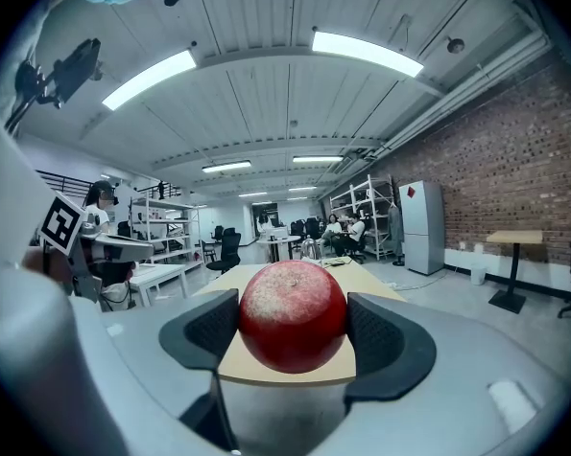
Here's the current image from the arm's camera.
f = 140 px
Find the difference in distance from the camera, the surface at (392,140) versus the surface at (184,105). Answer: 2 ft
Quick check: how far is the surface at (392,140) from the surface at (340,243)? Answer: 8 ft
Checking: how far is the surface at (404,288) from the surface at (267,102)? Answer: 11 ft
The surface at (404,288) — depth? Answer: 5 ft
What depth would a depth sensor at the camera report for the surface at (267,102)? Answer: 6 ft
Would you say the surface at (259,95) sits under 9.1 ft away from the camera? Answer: Yes
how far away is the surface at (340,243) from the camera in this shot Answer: 10 ft
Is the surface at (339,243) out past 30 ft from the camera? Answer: No
